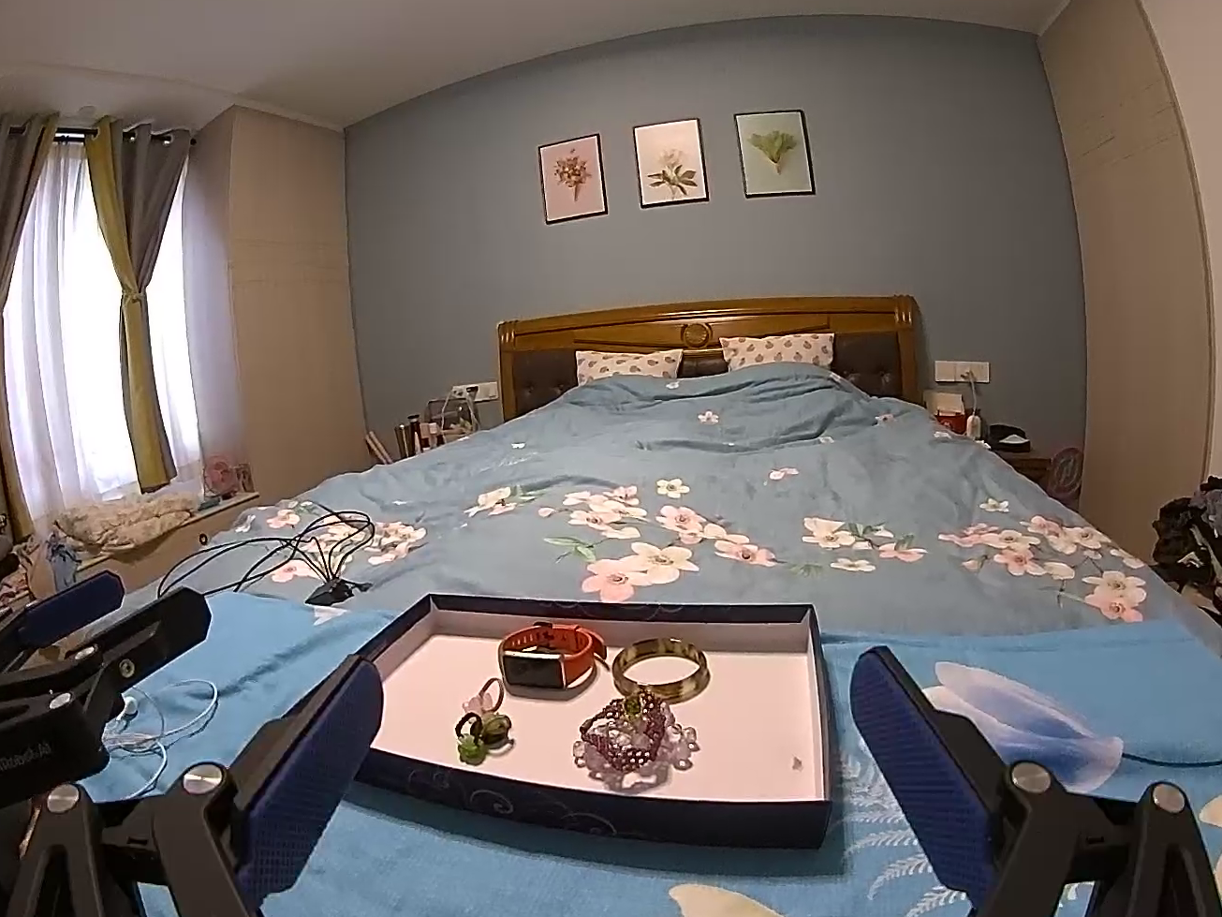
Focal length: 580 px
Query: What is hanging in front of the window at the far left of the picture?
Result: Curtains
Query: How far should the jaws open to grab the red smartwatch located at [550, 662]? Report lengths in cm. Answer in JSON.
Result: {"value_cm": 7.0}
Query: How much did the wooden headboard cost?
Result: Can't tell from the photo
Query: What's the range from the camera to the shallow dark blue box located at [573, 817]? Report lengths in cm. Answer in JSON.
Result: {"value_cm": 23.7}
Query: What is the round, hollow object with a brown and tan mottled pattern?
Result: A bangle
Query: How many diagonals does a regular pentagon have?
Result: A regular pentagon has five diagonals.
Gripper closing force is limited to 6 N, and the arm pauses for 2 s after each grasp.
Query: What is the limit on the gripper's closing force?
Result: 6 N
